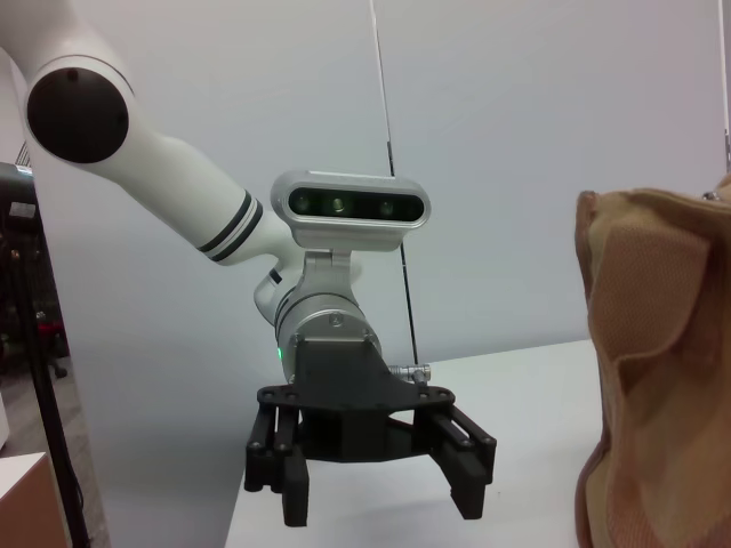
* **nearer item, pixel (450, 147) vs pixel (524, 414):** Pixel (524, 414)
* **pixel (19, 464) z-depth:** 126 centimeters
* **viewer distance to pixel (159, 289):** 83 centimeters
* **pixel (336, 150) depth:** 82 centimeters
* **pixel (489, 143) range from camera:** 83 centimeters
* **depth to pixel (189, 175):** 52 centimeters
